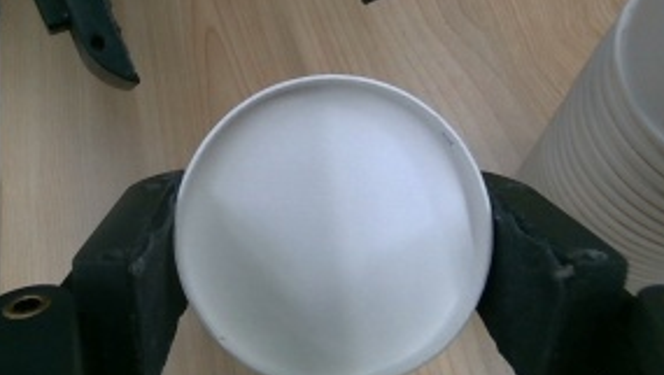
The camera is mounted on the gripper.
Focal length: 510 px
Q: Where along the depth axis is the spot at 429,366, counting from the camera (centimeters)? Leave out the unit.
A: 19.8
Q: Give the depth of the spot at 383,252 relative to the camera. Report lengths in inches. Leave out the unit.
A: 3.3
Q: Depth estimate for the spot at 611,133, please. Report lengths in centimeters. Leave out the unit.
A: 13.3
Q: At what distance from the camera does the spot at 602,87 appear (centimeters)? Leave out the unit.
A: 13.5
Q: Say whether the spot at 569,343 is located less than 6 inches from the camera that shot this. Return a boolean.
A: true
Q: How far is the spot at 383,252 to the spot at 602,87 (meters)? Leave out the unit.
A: 0.087
